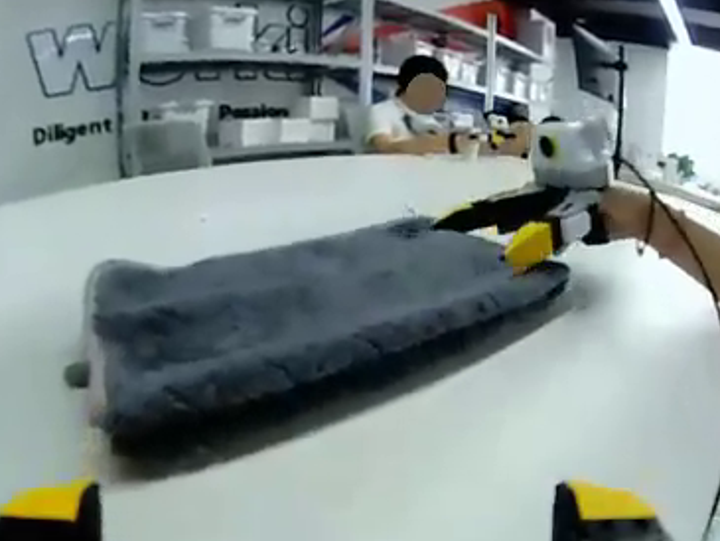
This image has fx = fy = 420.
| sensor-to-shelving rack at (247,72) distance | 2.658 metres |
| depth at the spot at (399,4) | 2.608 metres |
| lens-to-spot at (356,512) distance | 0.149 metres |
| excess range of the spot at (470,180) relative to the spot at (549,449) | 0.826 metres |
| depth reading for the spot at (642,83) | 4.279 metres |
